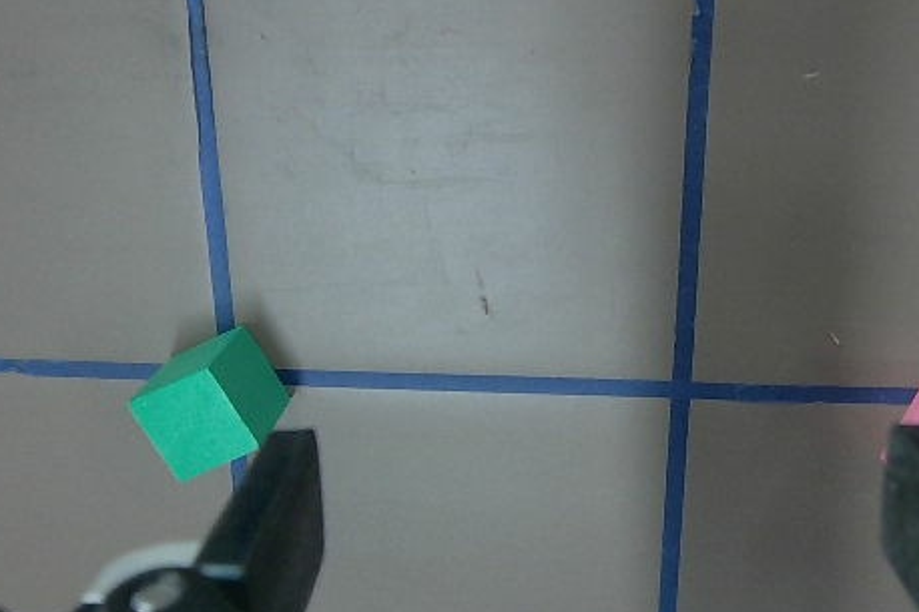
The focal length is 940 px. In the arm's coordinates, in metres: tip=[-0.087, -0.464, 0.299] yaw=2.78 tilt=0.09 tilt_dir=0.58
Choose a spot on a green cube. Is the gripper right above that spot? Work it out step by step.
Green cube: pixel (207, 410)
Where the gripper would land: (604, 123)
Offset right in the image ≈ -0.190 m
Offset up in the image ≈ -0.128 m
Image right, in the arm's axes = (cos(yaw), sin(yaw)) = (cos(2.78), sin(2.78)) = (-0.935, 0.354)
Image up, in the arm's axes = (-sin(yaw), cos(yaw)) = (-0.354, -0.935)
Move = offset right · image right + offset up · image up = -0.190 · (-0.935, 0.354) + (-0.128) · (-0.354, -0.935) = (0.223, 0.052) m
Goal = tip + move = (-0.087, -0.464) + (0.223, 0.052) = (0.136, -0.412) m
Length of the move = √(0.223² + 0.052²) = 0.229 m
Lined up (within 0.02 m)? 0.229 ≥ 0.02, so no
